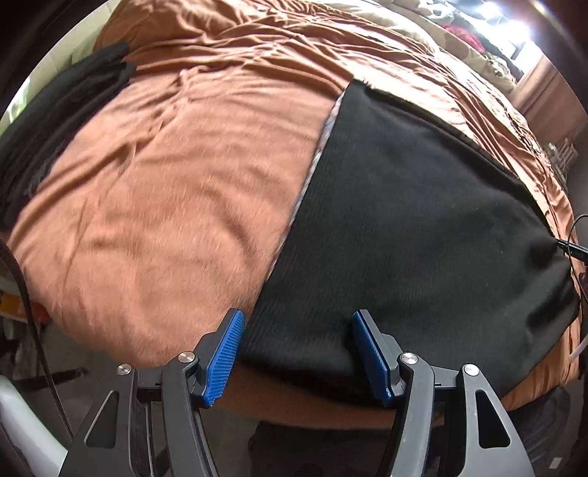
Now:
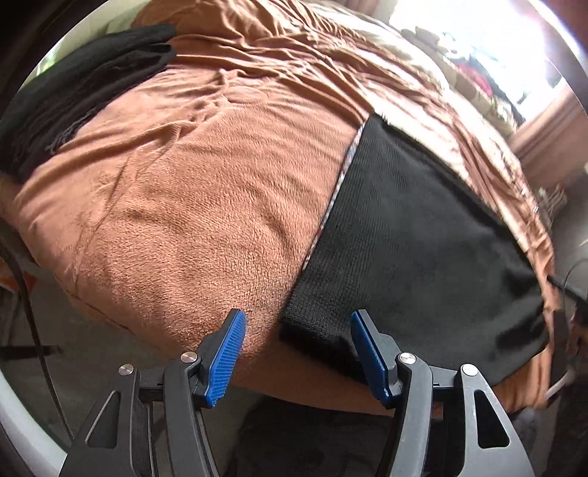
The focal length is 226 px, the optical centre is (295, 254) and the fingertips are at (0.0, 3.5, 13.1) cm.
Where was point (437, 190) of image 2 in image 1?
[438, 155]
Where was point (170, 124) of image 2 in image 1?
[127, 141]
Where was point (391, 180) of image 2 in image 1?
[379, 151]
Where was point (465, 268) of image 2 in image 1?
[478, 242]
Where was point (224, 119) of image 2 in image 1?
[182, 122]
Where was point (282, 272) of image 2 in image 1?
[244, 283]
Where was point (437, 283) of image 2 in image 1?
[444, 265]
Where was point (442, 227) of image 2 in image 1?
[446, 197]
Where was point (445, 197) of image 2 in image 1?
[448, 162]
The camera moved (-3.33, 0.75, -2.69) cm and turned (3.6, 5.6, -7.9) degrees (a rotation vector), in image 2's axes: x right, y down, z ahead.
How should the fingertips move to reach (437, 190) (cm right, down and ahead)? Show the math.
In image 1: (438, 155)
Lens distortion: too large to triangulate
Depth ≈ 23.3 cm
Right of the camera ≈ 17.7 cm
Down from the camera ≈ -8.0 cm
From the fingertips = (right, down, depth) − fingertips = (17.7, -8.0, 23.3) − (0.0, 3.5, 13.1) = (17.7, -11.5, 10.2) cm
Would closing now pinch that exact spot? no
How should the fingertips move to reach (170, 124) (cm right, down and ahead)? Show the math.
In image 1: (127, 141)
Lens distortion: too large to triangulate
Depth ≈ 15.4 cm
Right of the camera ≈ -11.1 cm
Down from the camera ≈ -11.6 cm
From the fingertips = (right, down, depth) − fingertips = (-11.1, -11.6, 15.4) − (0.0, 3.5, 13.1) = (-11.1, -15.1, 2.3) cm
Would closing now pinch that exact spot? no
